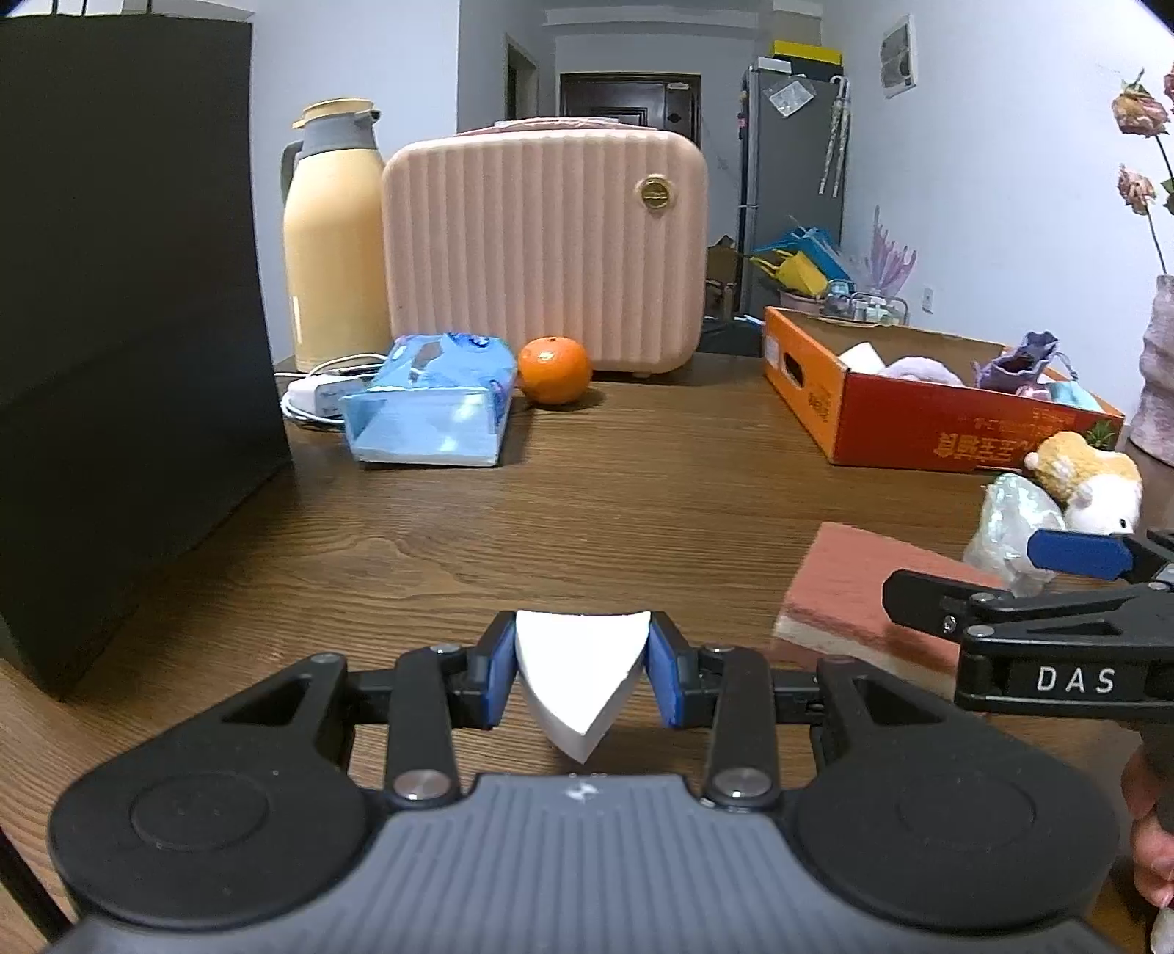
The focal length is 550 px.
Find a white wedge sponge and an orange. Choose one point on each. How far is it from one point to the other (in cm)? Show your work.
White wedge sponge: pixel (580, 667), depth ≈ 12.3 cm
Orange: pixel (552, 365), depth ≈ 43.1 cm
Offset across the image ≈ 14.3 cm
Depth offset = 43.1 - 12.3 = 30.8 cm
Distance = √(offset across the image² + depth offset²) = √(14.3² + 30.8²) = 34.0 cm
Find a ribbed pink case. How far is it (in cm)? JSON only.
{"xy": [515, 236], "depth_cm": 45.0}
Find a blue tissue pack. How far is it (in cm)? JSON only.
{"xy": [438, 398], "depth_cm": 33.3}
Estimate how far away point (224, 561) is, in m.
0.26
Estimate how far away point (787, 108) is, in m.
2.27
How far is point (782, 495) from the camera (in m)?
0.33
